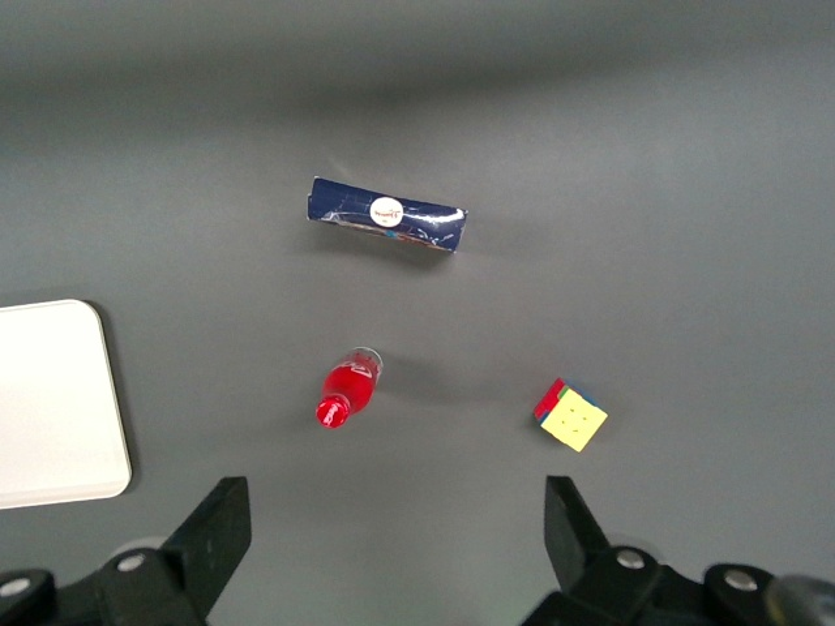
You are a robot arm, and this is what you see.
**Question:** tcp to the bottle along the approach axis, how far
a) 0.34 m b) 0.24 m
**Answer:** a

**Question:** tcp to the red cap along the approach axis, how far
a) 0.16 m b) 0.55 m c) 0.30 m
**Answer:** c

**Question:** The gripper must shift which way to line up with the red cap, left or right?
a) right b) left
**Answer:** b

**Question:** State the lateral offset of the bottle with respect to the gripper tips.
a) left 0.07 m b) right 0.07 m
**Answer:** a

